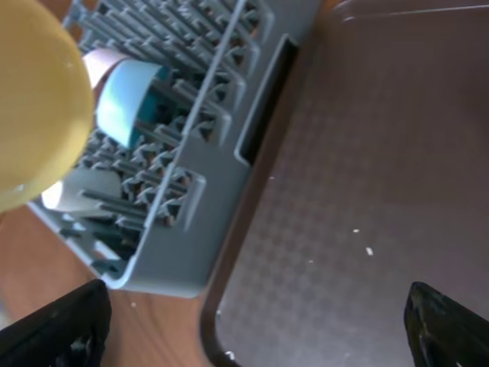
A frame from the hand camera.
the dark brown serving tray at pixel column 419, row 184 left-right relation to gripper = right
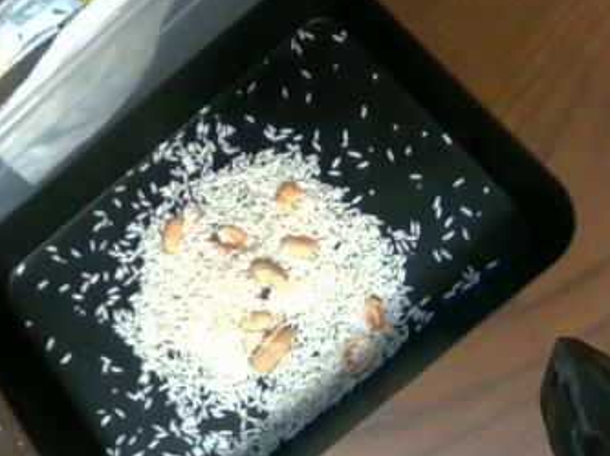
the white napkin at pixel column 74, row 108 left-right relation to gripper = left
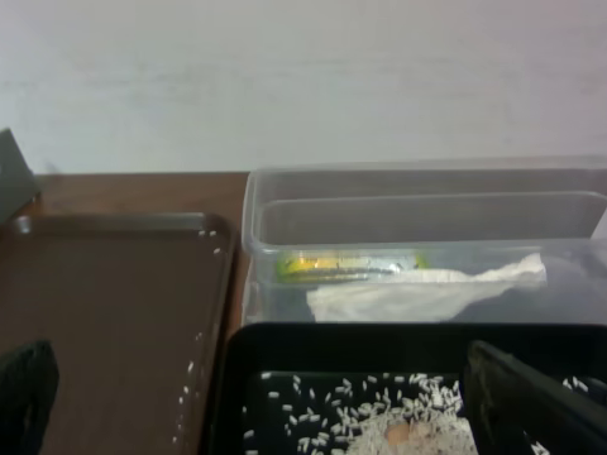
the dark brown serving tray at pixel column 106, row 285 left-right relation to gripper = left
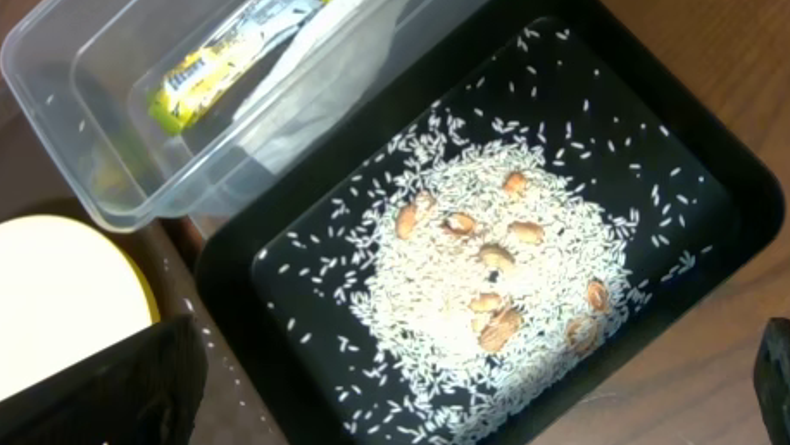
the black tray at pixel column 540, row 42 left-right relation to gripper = right
